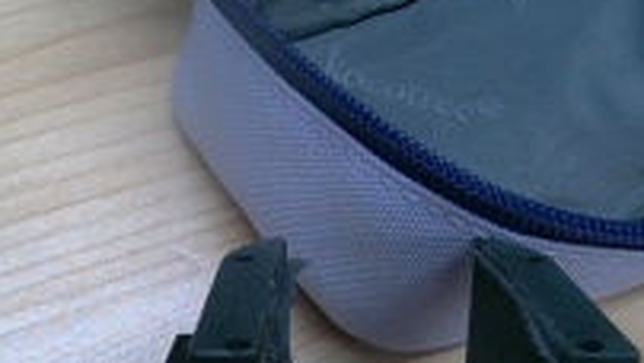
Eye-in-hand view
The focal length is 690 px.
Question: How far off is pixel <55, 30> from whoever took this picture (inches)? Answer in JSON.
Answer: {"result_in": 7.1}

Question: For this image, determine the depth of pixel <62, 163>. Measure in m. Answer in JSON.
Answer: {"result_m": 0.153}

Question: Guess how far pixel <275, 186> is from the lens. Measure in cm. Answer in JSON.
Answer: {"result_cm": 11.3}

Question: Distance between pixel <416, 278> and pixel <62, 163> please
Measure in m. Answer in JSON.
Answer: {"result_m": 0.092}

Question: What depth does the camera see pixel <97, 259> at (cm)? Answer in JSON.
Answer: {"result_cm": 13.8}

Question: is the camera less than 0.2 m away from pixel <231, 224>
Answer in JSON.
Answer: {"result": true}

